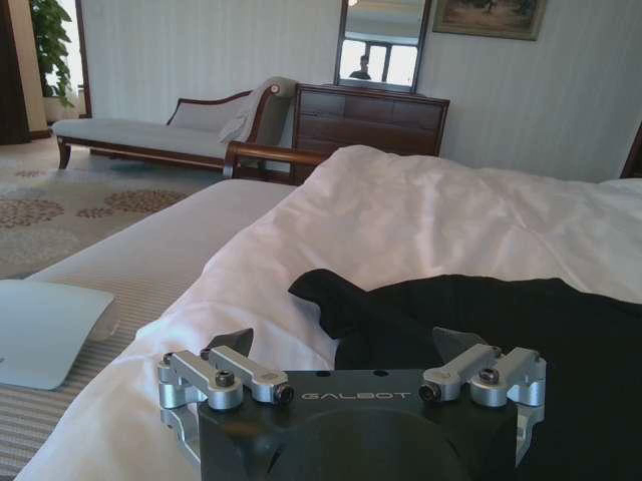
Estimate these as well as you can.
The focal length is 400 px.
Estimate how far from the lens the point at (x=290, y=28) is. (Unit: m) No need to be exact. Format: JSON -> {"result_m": 3.3}
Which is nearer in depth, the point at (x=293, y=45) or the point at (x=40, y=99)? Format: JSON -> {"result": "point at (x=293, y=45)"}
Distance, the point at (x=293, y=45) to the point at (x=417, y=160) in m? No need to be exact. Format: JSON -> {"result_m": 2.4}
